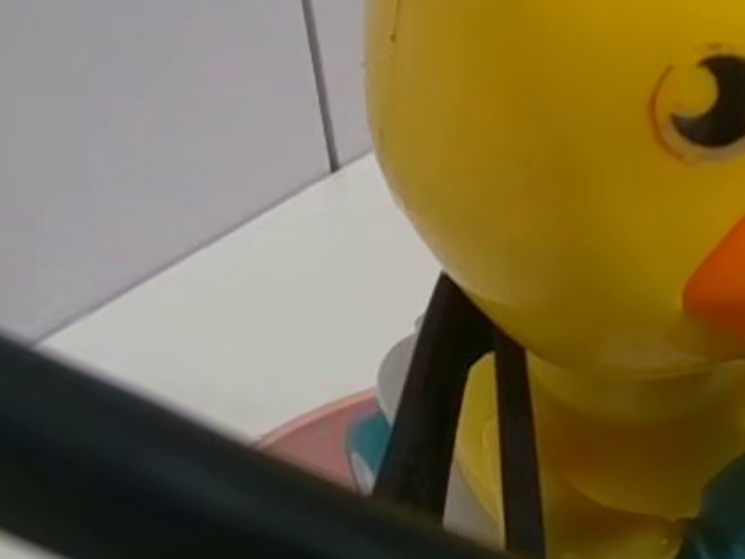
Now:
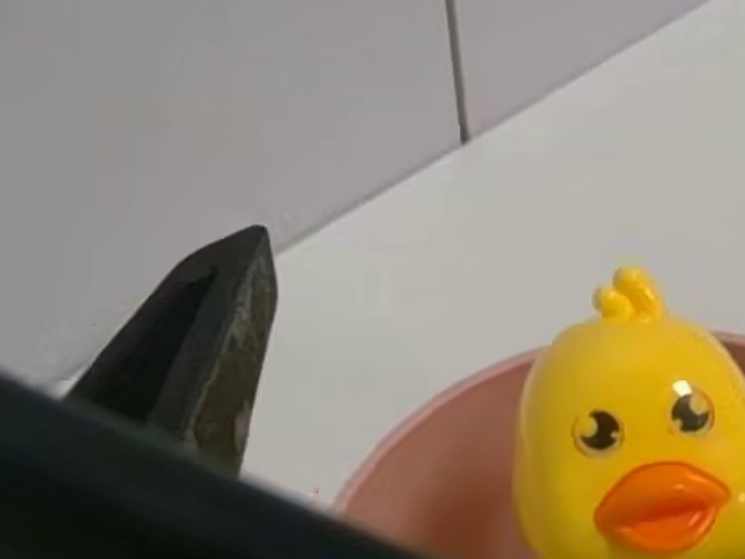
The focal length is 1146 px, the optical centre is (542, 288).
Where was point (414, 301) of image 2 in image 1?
[269, 337]
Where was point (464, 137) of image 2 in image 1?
[332, 165]
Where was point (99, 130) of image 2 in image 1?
out of view
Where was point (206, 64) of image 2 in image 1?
[35, 92]
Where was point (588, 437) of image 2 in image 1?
moved
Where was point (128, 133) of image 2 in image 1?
out of view
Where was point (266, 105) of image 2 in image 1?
[107, 134]
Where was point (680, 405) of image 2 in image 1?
moved
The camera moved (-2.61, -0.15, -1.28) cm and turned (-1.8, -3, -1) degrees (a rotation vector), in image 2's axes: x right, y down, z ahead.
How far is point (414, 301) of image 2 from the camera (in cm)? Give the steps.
Match in image 1: (269, 337)
Lens distortion: small
With the camera's turn undone = (269, 337) rotated by (1.8, 3, 1) degrees = (331, 296)
Parallax in x = 331 - 414 = -83 px
Pixels from centre = 331 - 542 = -211 px
Depth = (focal length * move right - pixels from centre * move ahead) / parallax = (1146 * (-2.61) - (-211) * (-1.28)) / (-83) = (-2991.06 - 270.08) / (-83) = -3261.14 / (-83) = 39.3 cm
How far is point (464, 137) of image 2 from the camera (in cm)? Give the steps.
Match in image 1: (332, 165)
Lens distortion: small
With the camera's turn undone = (332, 165) rotated by (1.8, 3, 1) degrees = (395, 126)
Parallax in x = 395 - 464 = -69 px
Pixels from centre = 395 - 542 = -147 px
Depth = (focal length * move right - pixels from centre * move ahead) / parallax = (1146 * (-2.61) - (-147) * (-1.28)) / (-69) = (-2991.06 - 188.16) / (-69) = -3179.22 / (-69) = 46.1 cm
